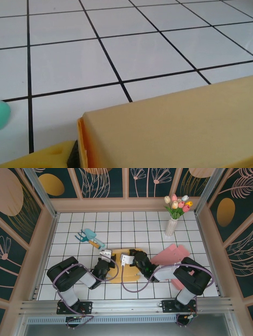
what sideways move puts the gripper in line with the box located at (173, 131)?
right: 2.4 cm

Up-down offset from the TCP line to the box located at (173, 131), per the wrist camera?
up: 2.0 cm

